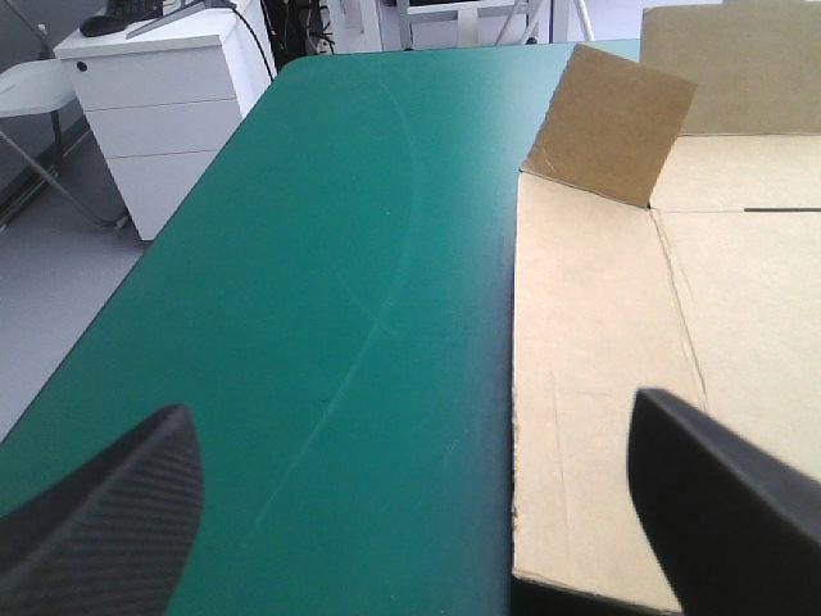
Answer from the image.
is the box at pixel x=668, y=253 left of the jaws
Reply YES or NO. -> NO
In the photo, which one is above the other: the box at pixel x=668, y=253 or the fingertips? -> the box at pixel x=668, y=253
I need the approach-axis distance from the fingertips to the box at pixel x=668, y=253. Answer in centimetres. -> 29.5 centimetres
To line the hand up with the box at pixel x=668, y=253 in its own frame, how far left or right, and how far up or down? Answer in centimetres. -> right: 17.4 centimetres / down: 6.2 centimetres
